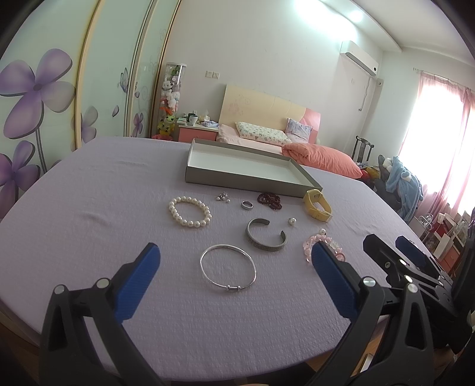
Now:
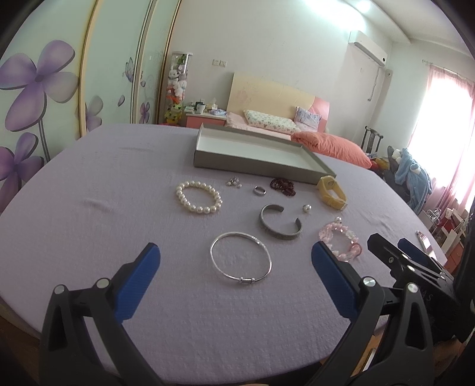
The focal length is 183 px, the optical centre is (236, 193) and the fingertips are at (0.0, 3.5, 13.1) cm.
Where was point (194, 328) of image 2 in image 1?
[186, 330]
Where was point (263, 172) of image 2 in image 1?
[251, 187]
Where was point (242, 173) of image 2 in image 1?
[231, 188]
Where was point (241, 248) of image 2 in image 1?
[228, 260]
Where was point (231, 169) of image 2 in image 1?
[220, 184]
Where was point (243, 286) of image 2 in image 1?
[230, 293]
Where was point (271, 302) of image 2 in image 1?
[256, 308]
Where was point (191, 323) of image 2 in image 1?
[184, 326]
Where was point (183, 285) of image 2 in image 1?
[176, 292]
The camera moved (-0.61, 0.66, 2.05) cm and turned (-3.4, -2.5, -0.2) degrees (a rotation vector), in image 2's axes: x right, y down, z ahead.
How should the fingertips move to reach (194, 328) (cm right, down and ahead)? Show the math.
In image 1: (186, 330)
Lens distortion: too large to triangulate
Estimated depth: about 12.2 cm
Right of the camera: about -3.6 cm
Down from the camera: about 11.5 cm
From the fingertips = (right, down, depth) - fingertips = (-3.6, 11.5, 12.2) - (0.0, 3.5, 13.1) = (-3.6, 8.0, -0.9) cm
Would closing now pinch that exact spot? no
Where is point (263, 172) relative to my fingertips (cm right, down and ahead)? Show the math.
In image 1: (251, 187)
Lens distortion: small
Corrected for the turn = (251, 187) rotated by (3.4, 2.5, 0.2) degrees = (259, 176)
Shift in x = 259 - 263 = -4 px, too small to triangulate
Estimated depth: about 36.1 cm
Right of the camera: about 5.4 cm
Down from the camera: about -4.3 cm
From the fingertips = (right, down, depth) - fingertips = (5.4, -4.3, 36.1) - (0.0, 3.5, 13.1) = (5.4, -7.8, 23.0) cm
Would closing now pinch that exact spot? no
